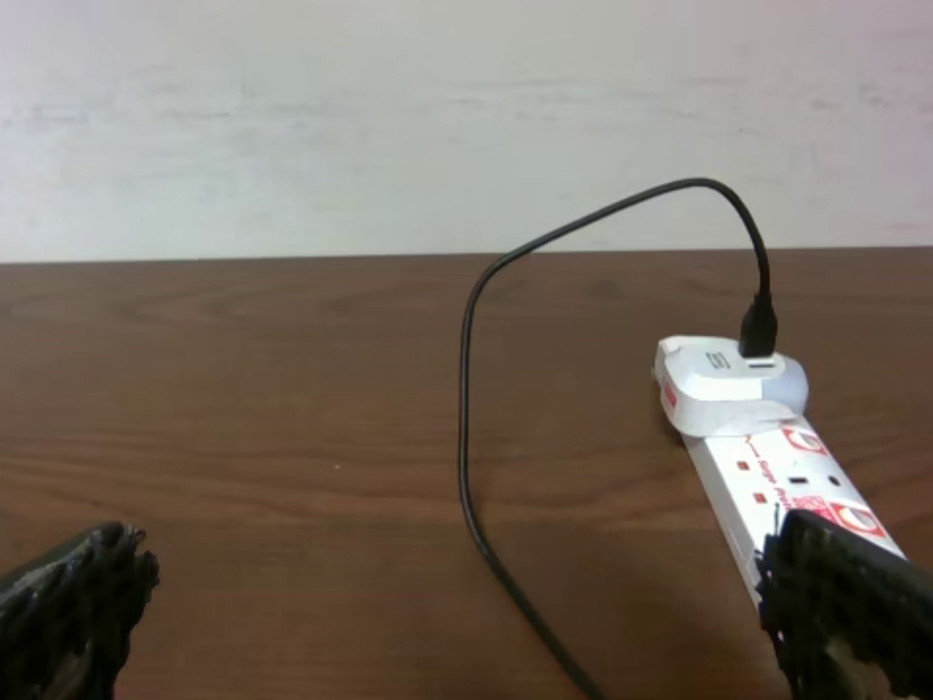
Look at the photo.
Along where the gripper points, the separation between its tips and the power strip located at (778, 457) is 18cm.
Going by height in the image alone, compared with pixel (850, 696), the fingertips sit higher.
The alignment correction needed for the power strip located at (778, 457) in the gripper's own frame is 16cm right and 10cm down.
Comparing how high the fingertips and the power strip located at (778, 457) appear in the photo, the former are lower.
